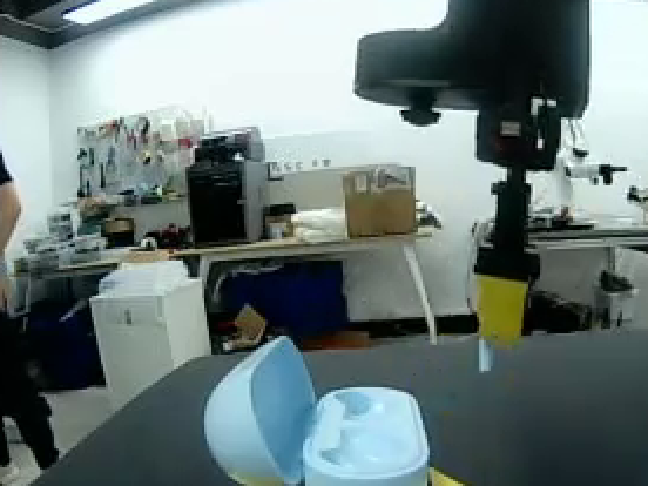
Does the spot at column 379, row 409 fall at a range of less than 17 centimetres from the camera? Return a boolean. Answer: true
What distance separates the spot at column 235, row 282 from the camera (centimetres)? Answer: 275.7
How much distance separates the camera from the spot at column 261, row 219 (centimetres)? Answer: 281.3
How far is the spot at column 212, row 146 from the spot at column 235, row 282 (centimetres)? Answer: 80.1
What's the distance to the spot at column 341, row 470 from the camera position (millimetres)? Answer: 88
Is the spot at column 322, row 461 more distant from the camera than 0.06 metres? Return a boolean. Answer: true
